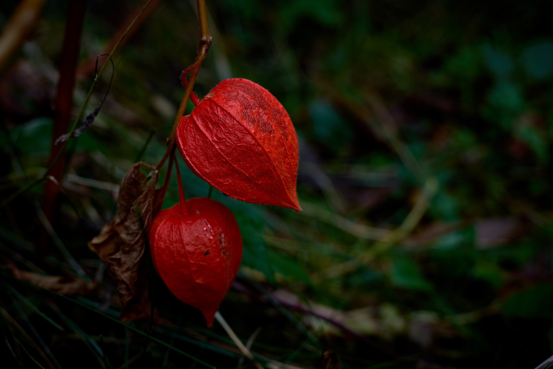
the red physalis husk near <243, 144> range from camera:
15.3 cm
the curved stem near <181, 190> depth estimate:
16.9 cm
distance between the withered leaf near <130, 239> and the red physalis husk near <243, 144>:
5.9 cm
the withered leaf near <130, 239> distance from viewpoint:
17.3 cm
the lower red lantern husk near <197, 251> depth (from camera):
16.2 cm
Euclidean distance the lower red lantern husk near <197, 251> to point <192, 295>:
1.9 cm
